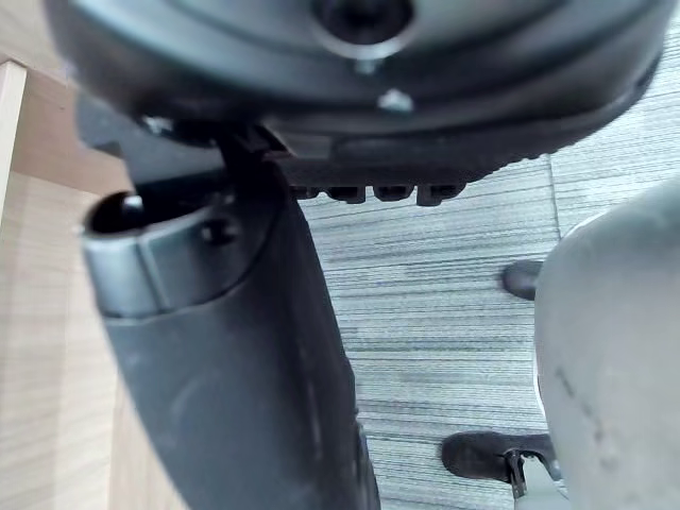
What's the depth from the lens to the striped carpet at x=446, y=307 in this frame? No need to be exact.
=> ~58 cm
